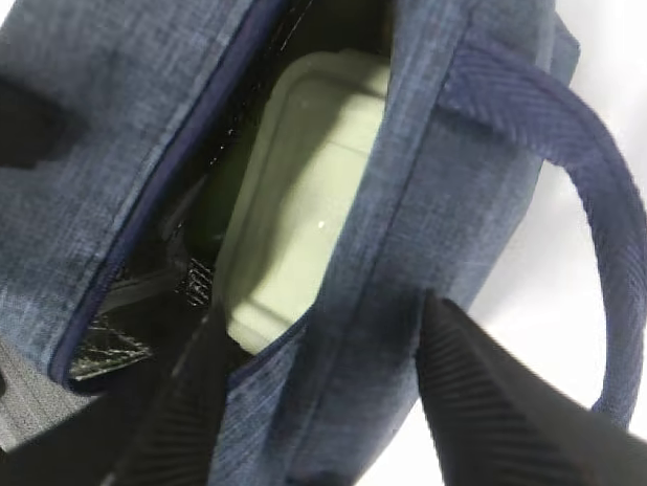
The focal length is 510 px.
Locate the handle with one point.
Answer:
(603, 218)

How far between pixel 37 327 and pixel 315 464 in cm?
8.9

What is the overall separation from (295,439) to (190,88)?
0.310 feet

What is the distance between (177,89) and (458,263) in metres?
0.086

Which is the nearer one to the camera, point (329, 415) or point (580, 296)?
point (329, 415)

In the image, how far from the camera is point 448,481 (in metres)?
0.102

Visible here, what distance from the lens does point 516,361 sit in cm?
9.1

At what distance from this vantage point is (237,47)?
0.439 feet

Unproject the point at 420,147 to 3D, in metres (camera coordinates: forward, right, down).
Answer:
(0.112, 0.021, -0.021)

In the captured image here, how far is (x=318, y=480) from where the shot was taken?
13.7 cm

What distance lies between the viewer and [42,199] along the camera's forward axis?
5.97 inches

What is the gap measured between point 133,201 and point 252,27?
0.059m

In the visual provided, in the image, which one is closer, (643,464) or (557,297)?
(643,464)

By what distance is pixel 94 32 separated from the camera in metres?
0.134

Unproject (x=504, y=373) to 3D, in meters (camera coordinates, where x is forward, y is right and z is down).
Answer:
(0.086, 0.030, 0.022)

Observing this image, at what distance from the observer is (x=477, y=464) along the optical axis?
3.35 inches

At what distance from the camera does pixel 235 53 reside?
0.441ft

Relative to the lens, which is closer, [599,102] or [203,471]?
[203,471]
